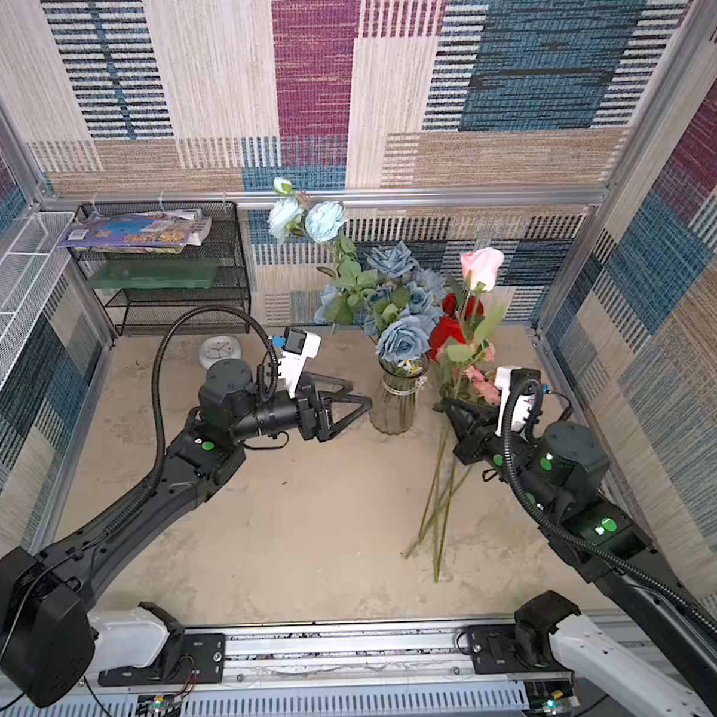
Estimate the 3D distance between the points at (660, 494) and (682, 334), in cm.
30.7
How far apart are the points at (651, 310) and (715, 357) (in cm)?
16.5
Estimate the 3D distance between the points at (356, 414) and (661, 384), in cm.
64.5
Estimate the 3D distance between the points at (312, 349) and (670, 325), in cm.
69.5
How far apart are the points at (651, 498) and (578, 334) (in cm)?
40.8
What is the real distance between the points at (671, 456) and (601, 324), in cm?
32.5
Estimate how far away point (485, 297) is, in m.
1.203
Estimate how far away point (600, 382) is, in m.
1.038
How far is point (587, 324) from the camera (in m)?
1.077
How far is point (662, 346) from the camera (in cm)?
85.0
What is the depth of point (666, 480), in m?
0.849
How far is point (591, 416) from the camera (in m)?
1.072
